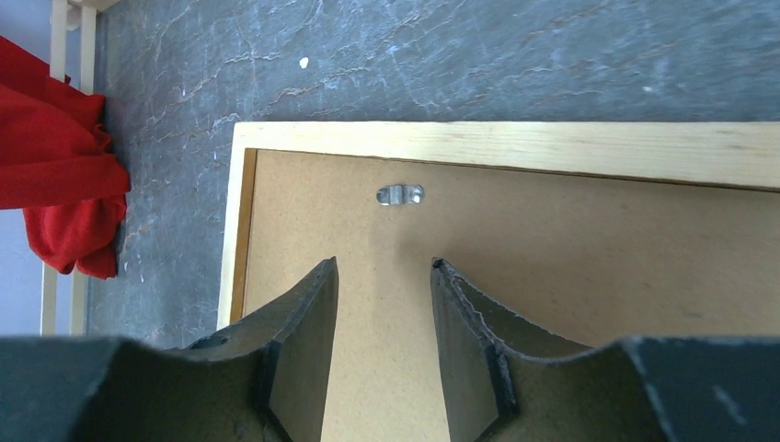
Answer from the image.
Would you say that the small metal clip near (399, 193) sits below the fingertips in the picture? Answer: no
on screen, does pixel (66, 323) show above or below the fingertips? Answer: below
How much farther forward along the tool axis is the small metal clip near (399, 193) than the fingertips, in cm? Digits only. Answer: 3.3
